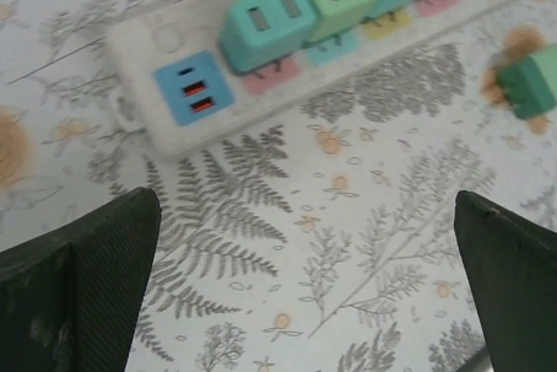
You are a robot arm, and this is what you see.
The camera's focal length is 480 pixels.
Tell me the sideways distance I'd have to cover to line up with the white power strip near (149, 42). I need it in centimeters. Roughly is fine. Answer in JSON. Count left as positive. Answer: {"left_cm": 8}
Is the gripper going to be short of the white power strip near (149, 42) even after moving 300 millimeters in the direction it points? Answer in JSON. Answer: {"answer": false}
